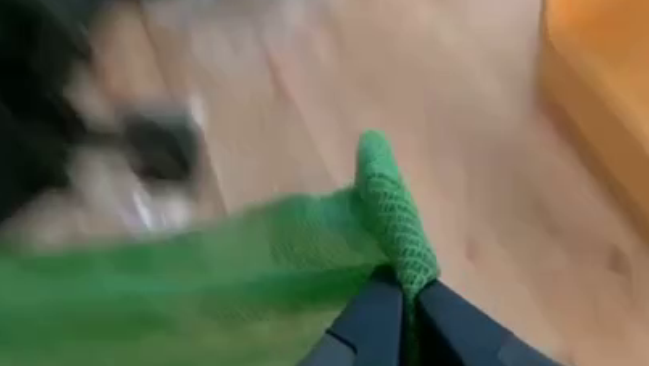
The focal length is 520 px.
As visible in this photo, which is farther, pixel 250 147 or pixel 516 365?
pixel 250 147

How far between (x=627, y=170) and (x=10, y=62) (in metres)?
0.370

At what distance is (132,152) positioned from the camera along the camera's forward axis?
8.98 inches

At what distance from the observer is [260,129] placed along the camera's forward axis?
1.520 feet

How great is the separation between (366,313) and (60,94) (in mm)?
216

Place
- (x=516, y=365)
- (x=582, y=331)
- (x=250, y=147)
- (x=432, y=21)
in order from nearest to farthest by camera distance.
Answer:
(x=516, y=365) → (x=582, y=331) → (x=250, y=147) → (x=432, y=21)

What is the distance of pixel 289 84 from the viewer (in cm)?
49.3

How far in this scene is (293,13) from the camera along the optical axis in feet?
1.822

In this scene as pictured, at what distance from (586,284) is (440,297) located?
313 mm

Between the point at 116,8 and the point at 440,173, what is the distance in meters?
0.405

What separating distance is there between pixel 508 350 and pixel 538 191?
36.1 cm

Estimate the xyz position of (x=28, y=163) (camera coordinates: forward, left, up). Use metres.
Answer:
(0.229, 0.126, 0.008)

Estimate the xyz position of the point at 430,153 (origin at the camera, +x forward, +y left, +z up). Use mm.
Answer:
(430, -89, 24)

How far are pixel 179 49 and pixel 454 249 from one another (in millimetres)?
342

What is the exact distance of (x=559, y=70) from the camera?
1.319 feet

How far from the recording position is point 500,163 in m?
0.418

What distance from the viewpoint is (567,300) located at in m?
0.345

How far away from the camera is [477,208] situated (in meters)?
0.394

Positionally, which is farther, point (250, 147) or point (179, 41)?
point (179, 41)

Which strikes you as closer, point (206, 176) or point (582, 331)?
point (582, 331)

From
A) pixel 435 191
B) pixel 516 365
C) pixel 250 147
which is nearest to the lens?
pixel 516 365

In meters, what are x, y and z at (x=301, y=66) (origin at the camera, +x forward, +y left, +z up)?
(0.507, 0.021, 0.111)

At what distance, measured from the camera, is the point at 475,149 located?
16.91 inches
